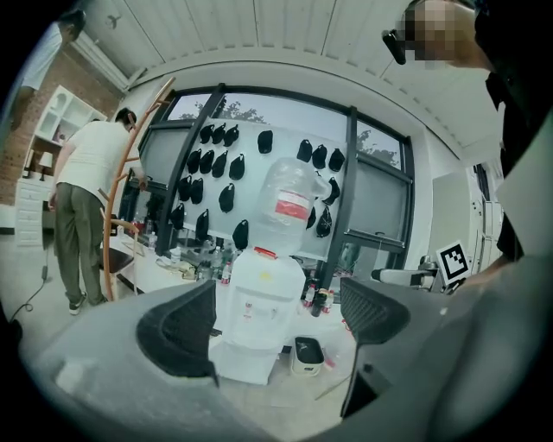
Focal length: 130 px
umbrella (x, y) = not visible
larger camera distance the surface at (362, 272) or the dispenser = the surface at (362, 272)
